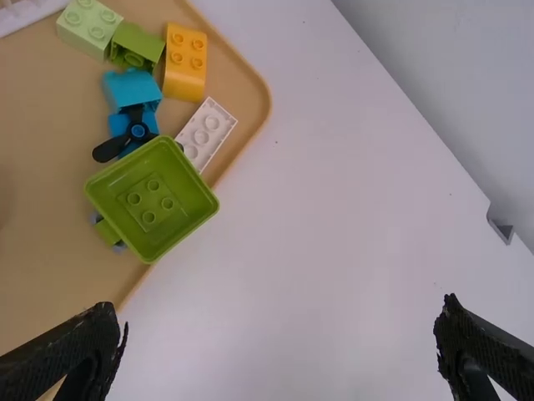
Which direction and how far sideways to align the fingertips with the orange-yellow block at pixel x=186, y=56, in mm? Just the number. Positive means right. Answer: -71
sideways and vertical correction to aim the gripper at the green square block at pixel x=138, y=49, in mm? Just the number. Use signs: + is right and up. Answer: (-98, 70)
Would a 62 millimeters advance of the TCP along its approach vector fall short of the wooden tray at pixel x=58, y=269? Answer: Yes
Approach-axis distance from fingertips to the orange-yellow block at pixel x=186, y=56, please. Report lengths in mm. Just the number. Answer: 216
